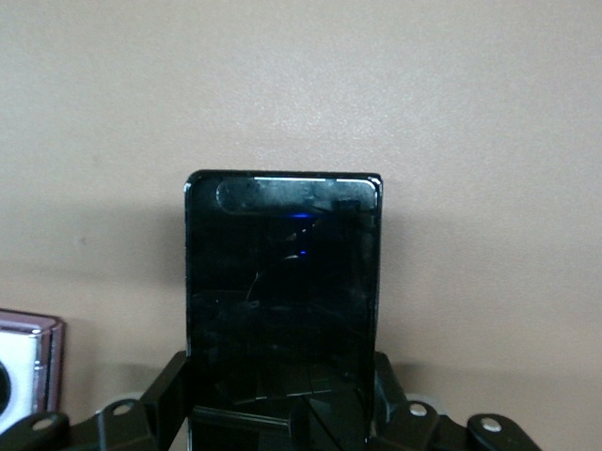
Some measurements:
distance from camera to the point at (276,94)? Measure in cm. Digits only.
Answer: 13.5
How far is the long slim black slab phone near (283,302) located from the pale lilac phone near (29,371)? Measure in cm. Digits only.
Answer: 9.7
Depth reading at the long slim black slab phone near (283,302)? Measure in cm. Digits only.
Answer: 13.1
